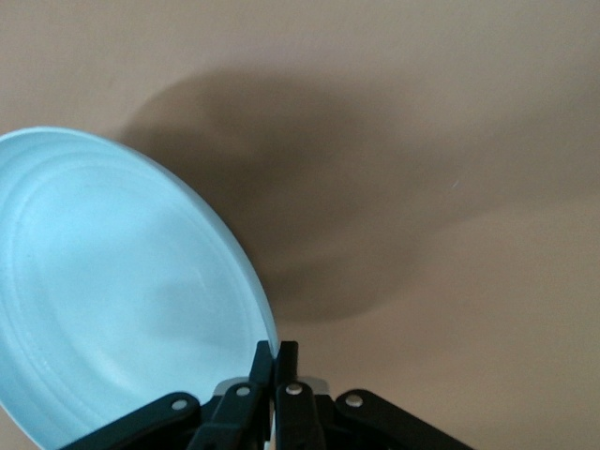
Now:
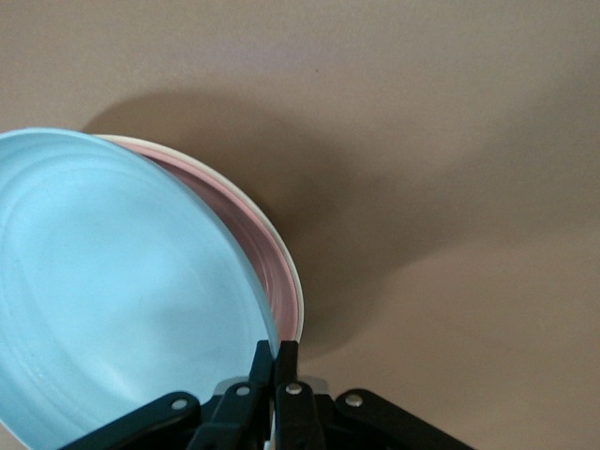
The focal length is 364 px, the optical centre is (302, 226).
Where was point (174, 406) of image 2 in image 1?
on the gripper
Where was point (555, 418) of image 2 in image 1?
hidden
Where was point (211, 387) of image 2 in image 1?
hidden
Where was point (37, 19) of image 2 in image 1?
hidden
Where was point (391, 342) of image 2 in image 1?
hidden
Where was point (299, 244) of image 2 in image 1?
hidden
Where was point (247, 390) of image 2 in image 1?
on the gripper
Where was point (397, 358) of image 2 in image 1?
hidden
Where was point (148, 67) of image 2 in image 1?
hidden
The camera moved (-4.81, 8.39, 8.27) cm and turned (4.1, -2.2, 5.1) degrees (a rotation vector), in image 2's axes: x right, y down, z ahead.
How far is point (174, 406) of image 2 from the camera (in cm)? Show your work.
In image 1: it moves with the camera, so can't triangulate
Depth by eye ≈ 10.6 cm
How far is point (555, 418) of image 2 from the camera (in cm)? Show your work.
In image 1: hidden, so can't triangulate
Depth by eye ≈ 23.9 cm
